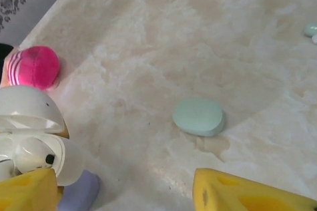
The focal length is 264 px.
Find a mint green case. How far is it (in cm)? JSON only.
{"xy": [197, 116], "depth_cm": 30.1}
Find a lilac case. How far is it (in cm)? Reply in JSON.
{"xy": [77, 192], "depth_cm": 32.4}
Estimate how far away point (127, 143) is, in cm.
35.6
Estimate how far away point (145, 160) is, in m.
0.33
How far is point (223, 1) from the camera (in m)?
0.40
